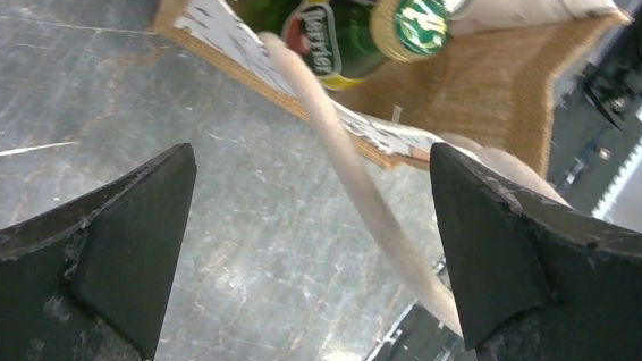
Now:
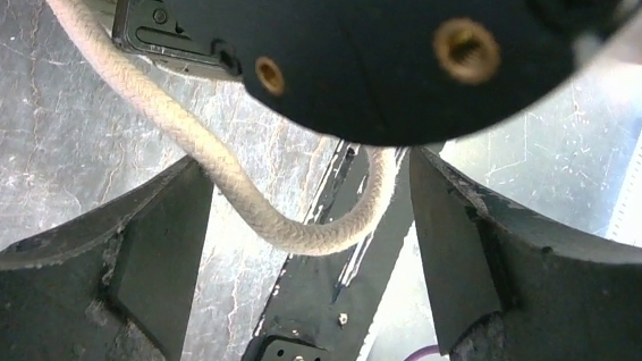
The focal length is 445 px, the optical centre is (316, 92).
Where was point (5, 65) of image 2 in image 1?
[176, 129]
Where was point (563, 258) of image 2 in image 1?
on the gripper
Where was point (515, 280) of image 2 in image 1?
on the gripper
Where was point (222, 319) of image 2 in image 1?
out of view
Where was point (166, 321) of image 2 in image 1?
on the gripper
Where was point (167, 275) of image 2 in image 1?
on the gripper
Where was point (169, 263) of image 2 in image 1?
on the gripper
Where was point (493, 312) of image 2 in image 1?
on the gripper
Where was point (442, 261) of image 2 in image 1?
on the gripper
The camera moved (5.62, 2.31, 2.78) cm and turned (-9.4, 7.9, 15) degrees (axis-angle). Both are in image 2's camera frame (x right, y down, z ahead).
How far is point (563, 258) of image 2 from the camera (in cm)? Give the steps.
In image 1: it moves with the camera, so can't triangulate
Estimated depth ≈ 5.7 cm
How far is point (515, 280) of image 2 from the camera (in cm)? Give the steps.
In image 1: it moves with the camera, so can't triangulate
Estimated depth ≈ 6.8 cm
